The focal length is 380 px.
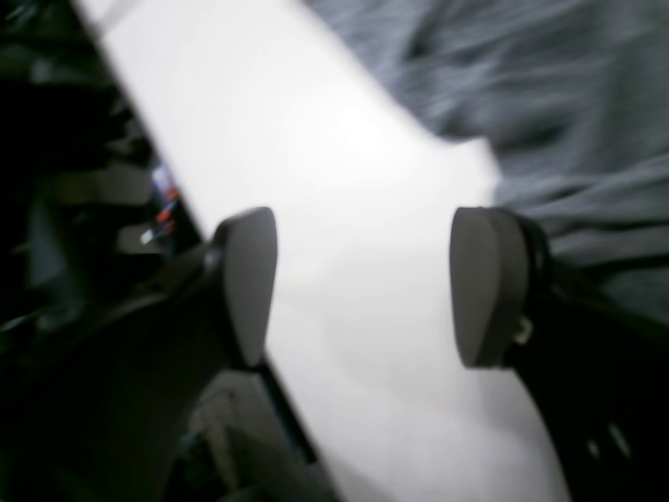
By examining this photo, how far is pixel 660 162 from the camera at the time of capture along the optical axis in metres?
0.127

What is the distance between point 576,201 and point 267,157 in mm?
232

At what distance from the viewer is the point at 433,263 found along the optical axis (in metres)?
0.219

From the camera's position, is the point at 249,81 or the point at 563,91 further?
the point at 249,81

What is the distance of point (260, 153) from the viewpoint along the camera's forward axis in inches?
12.54

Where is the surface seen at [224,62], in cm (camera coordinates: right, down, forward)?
(-9.2, -15.9, 32.9)

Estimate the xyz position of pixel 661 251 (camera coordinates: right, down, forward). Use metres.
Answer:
(0.122, 0.000, 0.131)

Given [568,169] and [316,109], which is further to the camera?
[316,109]

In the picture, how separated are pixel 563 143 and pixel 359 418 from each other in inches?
9.67

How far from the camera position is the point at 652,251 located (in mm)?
132

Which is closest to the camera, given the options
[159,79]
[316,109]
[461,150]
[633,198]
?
[633,198]

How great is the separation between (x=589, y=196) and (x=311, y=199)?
0.185 metres

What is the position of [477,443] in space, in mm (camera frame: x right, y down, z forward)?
(87, 117, 223)

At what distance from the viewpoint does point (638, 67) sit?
5.00 inches

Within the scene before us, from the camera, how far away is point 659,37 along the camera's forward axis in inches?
4.78

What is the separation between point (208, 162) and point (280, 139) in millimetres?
120

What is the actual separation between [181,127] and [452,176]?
1.045 feet

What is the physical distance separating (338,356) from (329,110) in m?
0.185

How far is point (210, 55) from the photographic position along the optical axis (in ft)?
1.119

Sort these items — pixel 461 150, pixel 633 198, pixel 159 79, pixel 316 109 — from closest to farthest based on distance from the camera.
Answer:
pixel 633 198
pixel 461 150
pixel 316 109
pixel 159 79

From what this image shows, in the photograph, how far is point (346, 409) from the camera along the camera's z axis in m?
0.308

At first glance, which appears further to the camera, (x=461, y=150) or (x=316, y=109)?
(x=316, y=109)

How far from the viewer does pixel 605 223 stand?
142 mm
